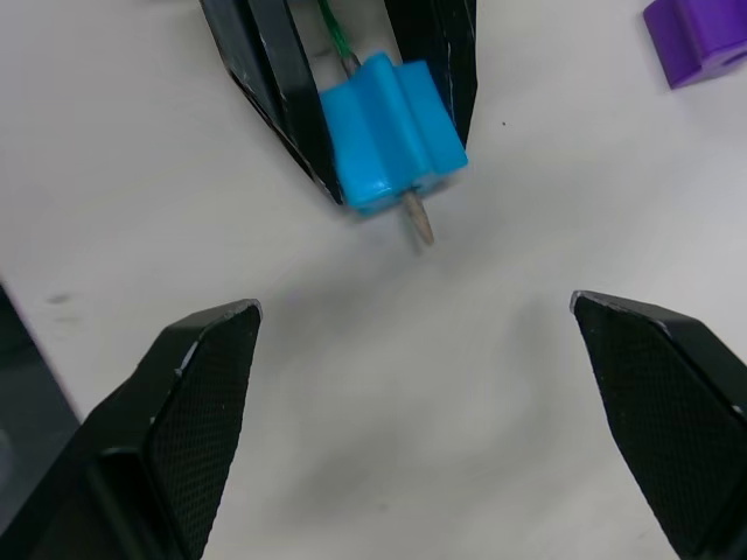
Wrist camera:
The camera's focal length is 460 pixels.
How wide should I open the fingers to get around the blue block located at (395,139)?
30 millimeters
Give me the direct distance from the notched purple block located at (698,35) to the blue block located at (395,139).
104 millimeters
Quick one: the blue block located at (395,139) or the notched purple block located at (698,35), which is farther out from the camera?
the notched purple block
